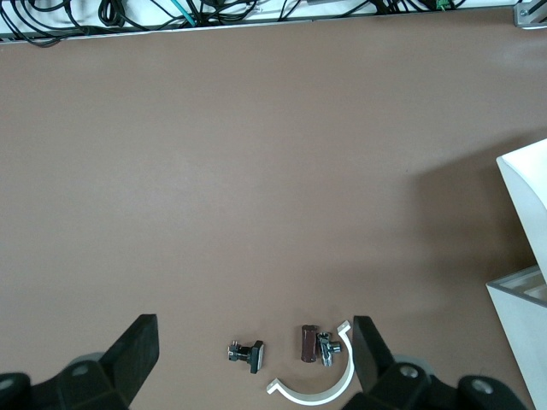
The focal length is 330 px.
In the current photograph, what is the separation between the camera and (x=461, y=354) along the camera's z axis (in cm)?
62.0

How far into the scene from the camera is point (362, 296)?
0.626 meters

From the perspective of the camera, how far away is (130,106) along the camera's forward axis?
2.094 ft

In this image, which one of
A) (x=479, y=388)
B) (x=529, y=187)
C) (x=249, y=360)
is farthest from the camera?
(x=249, y=360)

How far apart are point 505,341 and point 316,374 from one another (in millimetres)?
361

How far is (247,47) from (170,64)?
0.152 m

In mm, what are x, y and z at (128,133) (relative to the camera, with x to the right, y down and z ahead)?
(-286, -146, 638)

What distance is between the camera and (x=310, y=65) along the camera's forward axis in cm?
62.8

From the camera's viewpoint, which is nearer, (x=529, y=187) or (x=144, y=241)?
(x=529, y=187)

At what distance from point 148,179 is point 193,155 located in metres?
0.100

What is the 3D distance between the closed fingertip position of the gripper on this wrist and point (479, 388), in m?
0.099

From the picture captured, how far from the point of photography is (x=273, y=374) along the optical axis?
0.632 meters

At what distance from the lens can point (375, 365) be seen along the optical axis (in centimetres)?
11.5

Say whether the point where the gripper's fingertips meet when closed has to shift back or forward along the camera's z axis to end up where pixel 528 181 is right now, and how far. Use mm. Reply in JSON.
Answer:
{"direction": "forward", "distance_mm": 273}

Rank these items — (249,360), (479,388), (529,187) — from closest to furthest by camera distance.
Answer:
1. (479,388)
2. (529,187)
3. (249,360)

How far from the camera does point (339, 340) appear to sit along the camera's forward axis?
627 mm

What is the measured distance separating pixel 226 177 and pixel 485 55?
539 millimetres

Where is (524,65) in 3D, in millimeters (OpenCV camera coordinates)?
(464, -269, 615)

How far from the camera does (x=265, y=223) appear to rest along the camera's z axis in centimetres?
63.1

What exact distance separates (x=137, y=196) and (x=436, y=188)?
57.1 cm

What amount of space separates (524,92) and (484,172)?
0.167m

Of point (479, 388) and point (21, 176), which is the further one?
point (21, 176)

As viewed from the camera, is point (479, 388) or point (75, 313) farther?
point (75, 313)

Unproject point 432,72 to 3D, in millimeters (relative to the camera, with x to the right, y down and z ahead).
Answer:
(296, -258, 621)

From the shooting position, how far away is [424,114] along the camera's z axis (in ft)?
2.039

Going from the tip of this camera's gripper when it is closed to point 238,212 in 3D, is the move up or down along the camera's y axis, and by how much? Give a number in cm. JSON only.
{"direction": "up", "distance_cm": 5.6}

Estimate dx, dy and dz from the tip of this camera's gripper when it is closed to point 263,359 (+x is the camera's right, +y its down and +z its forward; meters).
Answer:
(-0.014, 0.226, 0.468)
